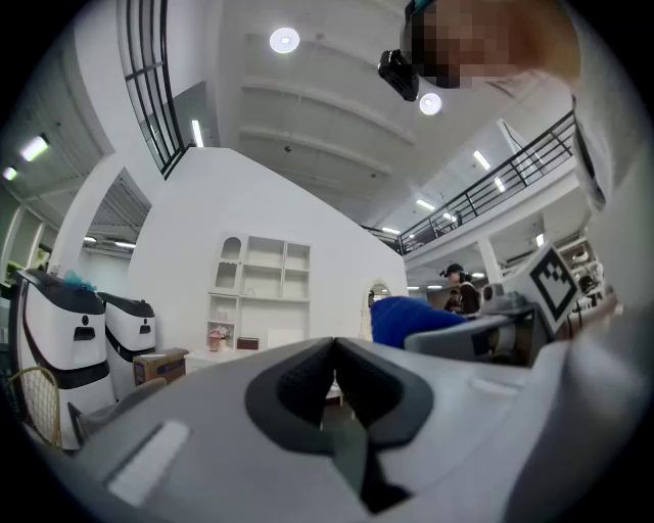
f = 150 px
Between the surface at (404,177) and the surface at (241,351), the one that comes first in depth is the surface at (241,351).
Given the surface at (239,158) and the surface at (408,240), the farther one from the lens is the surface at (408,240).
The camera is separated from the surface at (462,179) by 12.8 ft.
The distance from the camera to the surface at (393,202) is 17.8 ft.
